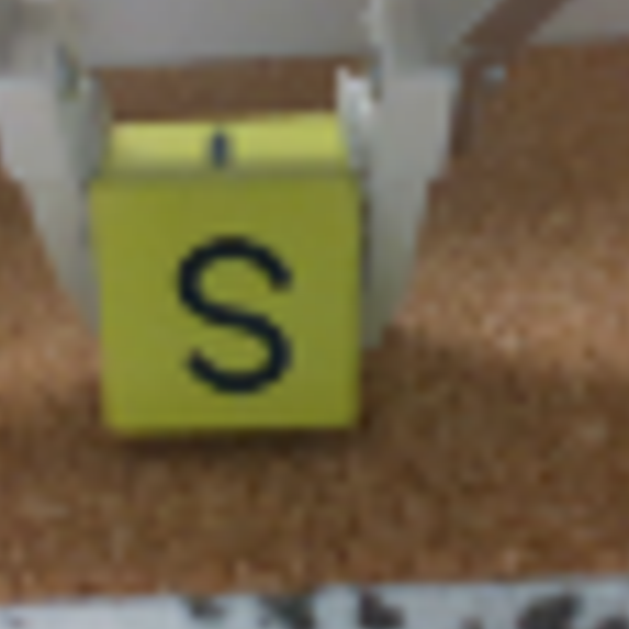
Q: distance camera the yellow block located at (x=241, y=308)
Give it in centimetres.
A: About 16.5 centimetres from the camera.
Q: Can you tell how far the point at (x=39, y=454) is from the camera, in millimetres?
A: 167 millimetres from the camera.
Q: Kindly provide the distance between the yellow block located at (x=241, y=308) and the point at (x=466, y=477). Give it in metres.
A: 0.038 metres
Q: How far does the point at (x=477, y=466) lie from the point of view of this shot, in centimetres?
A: I'd say 15.8 centimetres.
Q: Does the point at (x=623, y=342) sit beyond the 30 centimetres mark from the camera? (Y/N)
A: N
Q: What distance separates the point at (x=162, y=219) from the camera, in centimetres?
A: About 15.8 centimetres from the camera.
